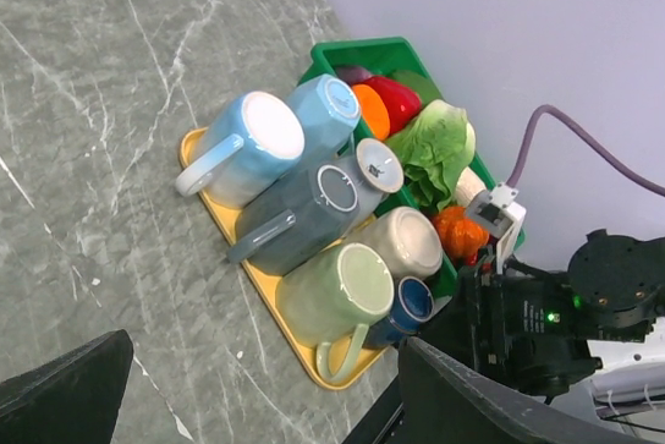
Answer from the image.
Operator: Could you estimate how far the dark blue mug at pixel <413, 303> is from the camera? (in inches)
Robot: It's about 19.0 in away.
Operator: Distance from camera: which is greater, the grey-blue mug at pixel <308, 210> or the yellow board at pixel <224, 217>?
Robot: The yellow board is farther.
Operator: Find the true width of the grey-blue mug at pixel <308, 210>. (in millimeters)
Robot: Just about 75 mm.
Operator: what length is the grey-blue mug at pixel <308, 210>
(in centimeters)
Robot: 13.4 cm.
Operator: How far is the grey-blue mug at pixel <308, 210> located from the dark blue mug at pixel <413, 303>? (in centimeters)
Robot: I get 15.2 cm.
